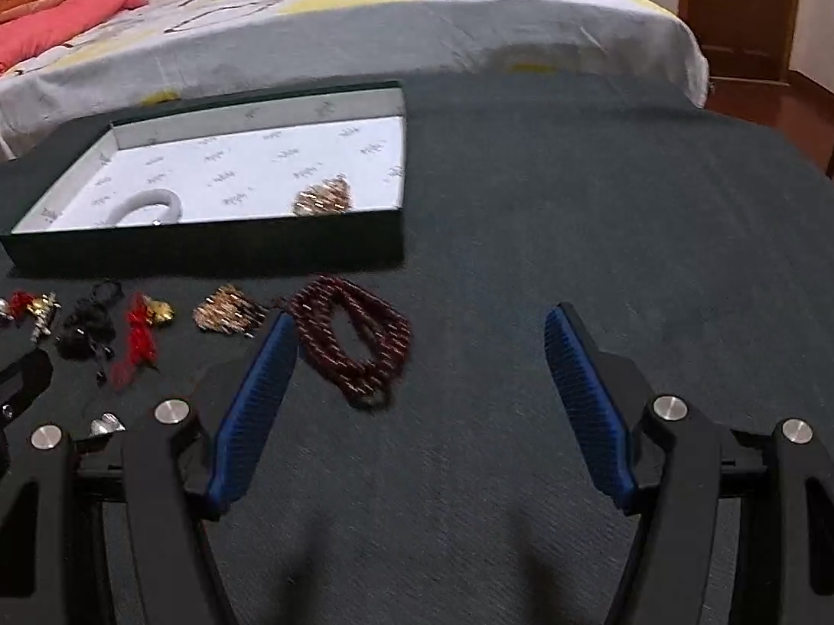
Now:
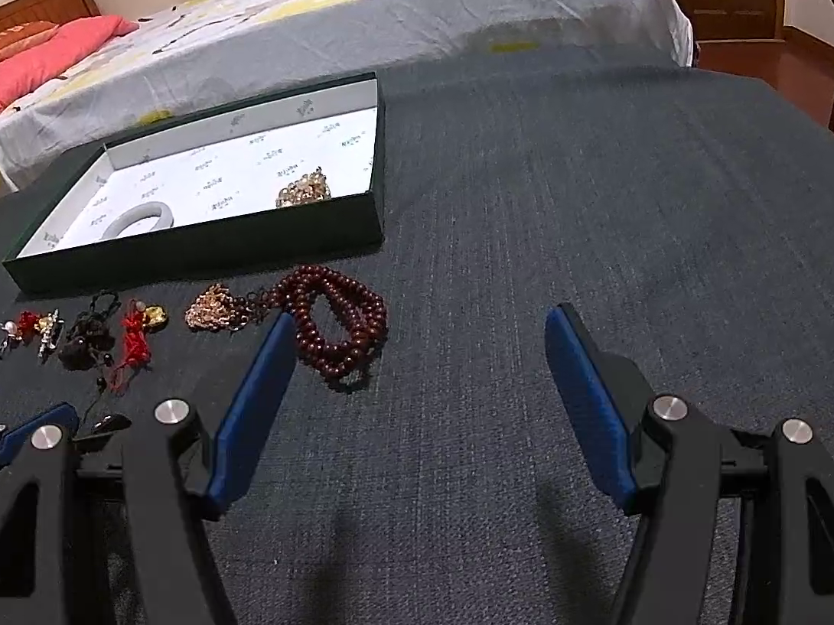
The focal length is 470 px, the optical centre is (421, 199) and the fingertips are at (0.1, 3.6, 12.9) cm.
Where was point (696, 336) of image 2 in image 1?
[708, 378]
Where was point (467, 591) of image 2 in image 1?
[486, 614]
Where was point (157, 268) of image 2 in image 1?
[164, 262]
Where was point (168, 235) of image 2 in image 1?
[180, 229]
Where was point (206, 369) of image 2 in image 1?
[216, 375]
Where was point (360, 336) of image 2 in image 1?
[387, 357]
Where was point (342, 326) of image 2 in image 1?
[364, 344]
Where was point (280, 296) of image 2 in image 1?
[299, 306]
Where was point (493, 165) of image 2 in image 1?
[517, 190]
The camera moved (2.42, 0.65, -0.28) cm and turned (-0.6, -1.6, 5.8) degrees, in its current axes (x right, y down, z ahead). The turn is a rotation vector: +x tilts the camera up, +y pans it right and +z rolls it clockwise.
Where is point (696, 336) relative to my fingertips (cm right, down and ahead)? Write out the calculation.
In image 1: (708, 378)
Lens distortion: too large to triangulate
Depth ≈ 17.8 cm
Right of the camera ≈ 12.3 cm
Down from the camera ≈ 6.1 cm
Offset = (right, down, depth) − fingertips = (12.3, 6.1, 17.8) − (0.1, 3.6, 12.9) = (12.2, 2.5, 4.9) cm
Between the fingers? no
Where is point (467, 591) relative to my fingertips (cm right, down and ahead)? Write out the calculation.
In image 1: (486, 614)
Lens distortion: too large to triangulate
Depth ≈ 11.2 cm
Right of the camera ≈ 1.5 cm
Down from the camera ≈ 12.7 cm
Offset = (right, down, depth) − fingertips = (1.5, 12.7, 11.2) − (0.1, 3.6, 12.9) = (1.4, 9.1, -1.7) cm
Between the fingers? no
